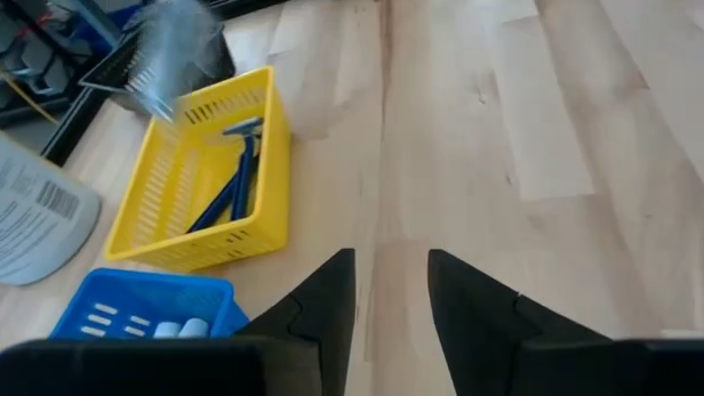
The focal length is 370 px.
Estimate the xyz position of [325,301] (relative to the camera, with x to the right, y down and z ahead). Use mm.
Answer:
(-5, 20, 72)

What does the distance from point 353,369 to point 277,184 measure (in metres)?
0.130

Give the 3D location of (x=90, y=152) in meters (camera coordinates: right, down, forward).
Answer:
(-0.305, -0.053, 0.434)

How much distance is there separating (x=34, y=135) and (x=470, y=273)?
318.2cm

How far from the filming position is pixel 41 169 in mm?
317

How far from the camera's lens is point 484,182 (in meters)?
0.242

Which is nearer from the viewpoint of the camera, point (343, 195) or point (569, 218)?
point (569, 218)

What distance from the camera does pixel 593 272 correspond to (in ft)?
0.623

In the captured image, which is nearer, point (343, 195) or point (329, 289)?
point (329, 289)

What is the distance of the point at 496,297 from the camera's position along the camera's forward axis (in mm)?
72

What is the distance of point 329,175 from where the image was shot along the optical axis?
0.951 ft

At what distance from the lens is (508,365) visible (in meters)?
0.059

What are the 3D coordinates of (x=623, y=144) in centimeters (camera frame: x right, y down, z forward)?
(16.9, -3.3, 22.5)

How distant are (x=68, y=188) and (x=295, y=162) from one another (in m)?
0.210

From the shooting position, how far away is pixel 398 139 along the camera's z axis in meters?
0.288

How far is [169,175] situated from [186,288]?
0.132 meters

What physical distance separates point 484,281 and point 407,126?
0.226 m

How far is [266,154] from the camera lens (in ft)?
0.782

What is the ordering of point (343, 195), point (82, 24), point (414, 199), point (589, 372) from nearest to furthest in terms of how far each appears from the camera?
point (589, 372)
point (414, 199)
point (343, 195)
point (82, 24)

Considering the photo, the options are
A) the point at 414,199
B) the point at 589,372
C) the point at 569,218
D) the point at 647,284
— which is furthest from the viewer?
the point at 414,199

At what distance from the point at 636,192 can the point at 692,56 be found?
121 millimetres

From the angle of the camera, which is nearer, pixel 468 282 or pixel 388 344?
pixel 468 282

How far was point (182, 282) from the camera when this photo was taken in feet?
0.645
